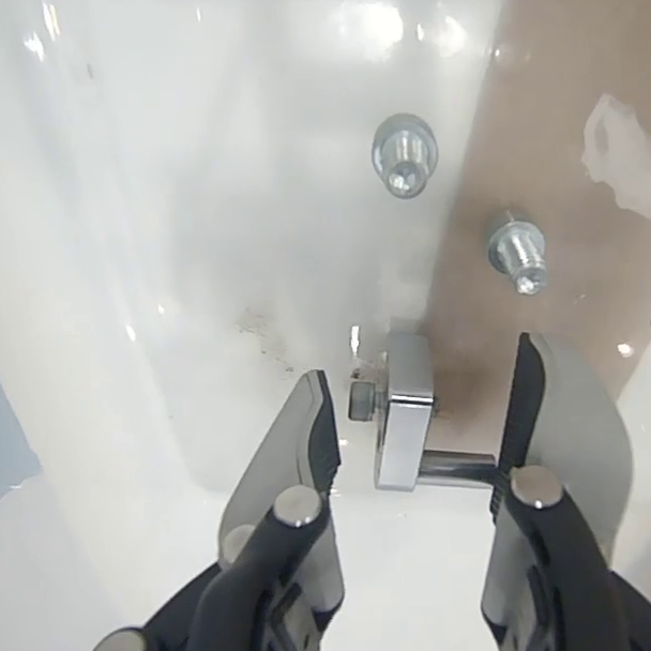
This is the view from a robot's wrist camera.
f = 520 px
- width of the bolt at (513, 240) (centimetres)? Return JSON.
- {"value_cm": 1.2}
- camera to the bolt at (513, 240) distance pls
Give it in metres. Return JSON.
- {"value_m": 0.113}
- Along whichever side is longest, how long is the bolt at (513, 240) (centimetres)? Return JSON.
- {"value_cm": 1.8}
